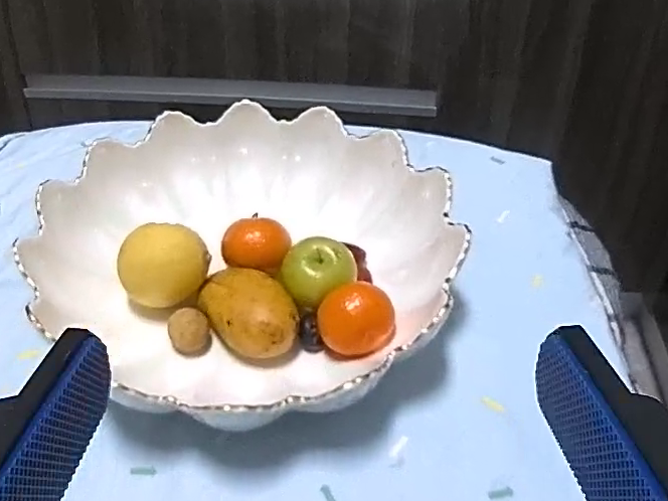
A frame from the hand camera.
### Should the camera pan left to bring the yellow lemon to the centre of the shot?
Yes.

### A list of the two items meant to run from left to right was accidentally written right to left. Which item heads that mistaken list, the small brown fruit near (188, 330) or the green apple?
The green apple.

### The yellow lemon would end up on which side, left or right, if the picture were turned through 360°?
Left.

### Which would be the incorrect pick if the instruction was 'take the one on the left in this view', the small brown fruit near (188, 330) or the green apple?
The green apple.

